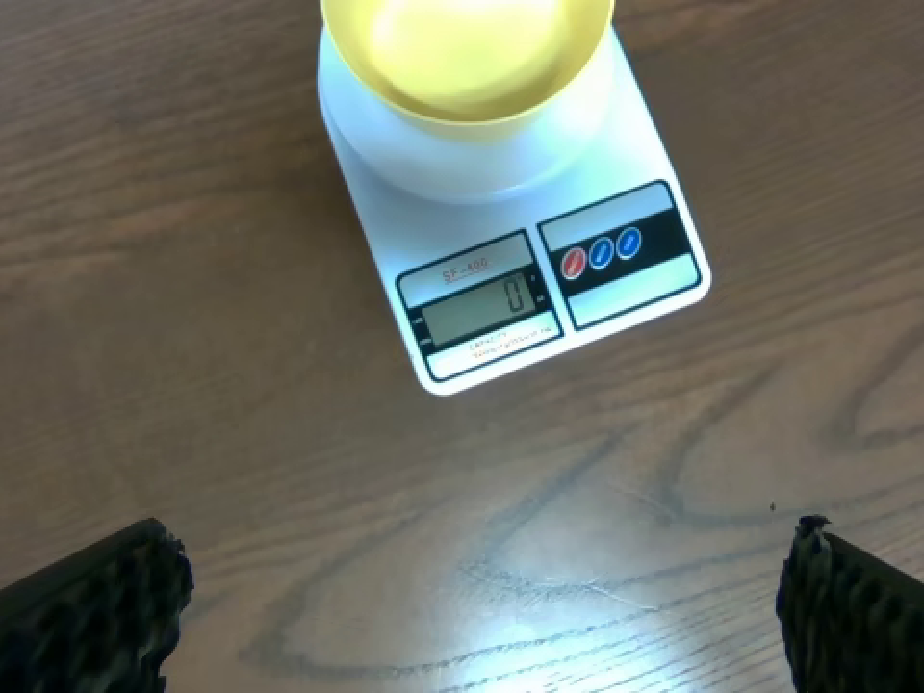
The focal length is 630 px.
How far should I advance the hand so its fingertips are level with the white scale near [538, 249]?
I'd say 8.7 inches.
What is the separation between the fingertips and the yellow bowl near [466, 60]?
Approximately 10.1 inches.
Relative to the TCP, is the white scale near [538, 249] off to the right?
Yes.
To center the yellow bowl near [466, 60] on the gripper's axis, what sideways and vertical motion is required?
It's 0.4 inches left and 2.5 inches up in the gripper's frame.
